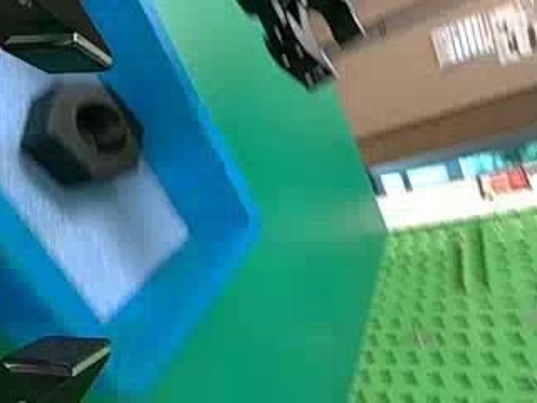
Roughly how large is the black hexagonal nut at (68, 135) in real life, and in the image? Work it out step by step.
Actual size ≈ 11.3 cm
Edge pixels: (24, 135), (141, 135)
Apparent size = 141 - 24 = 117 px
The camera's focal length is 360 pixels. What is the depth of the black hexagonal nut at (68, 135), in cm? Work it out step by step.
Depth = focal length · actual size / apparent size = 360 · 11.3 / 117 = 34.8 cm
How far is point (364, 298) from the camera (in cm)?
95.2
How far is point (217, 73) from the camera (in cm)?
59.8
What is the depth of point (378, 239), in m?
1.139
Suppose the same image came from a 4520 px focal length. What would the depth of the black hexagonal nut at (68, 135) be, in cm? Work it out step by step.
Depth = focal length · actual size / apparent size = 4520 · 11.3 / 117 = 436.5 cm
